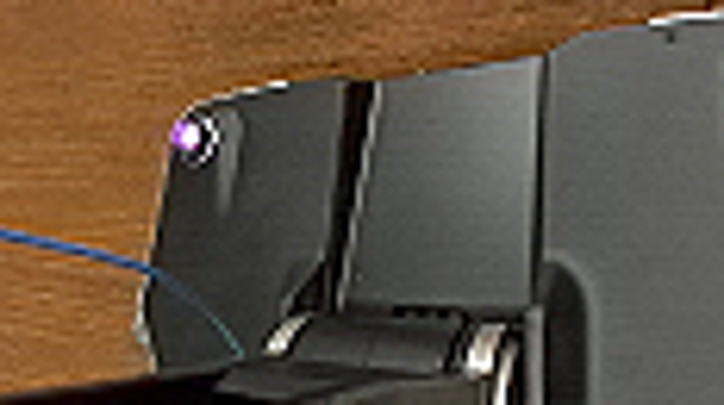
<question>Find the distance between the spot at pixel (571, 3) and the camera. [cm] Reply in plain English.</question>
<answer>I'd estimate 70.0cm.</answer>
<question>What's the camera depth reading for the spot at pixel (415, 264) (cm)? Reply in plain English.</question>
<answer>Roughly 49.4cm.</answer>
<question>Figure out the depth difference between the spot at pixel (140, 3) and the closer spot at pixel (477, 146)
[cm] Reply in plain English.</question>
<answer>Around 57.9cm deeper.</answer>
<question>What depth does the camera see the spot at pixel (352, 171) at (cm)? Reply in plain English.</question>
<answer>Estimated at 54.0cm.</answer>
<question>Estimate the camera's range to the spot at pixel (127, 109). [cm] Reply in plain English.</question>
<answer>Somewhere near 105.4cm.</answer>
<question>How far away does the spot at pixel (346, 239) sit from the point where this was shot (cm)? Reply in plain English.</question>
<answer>Roughly 52.3cm.</answer>
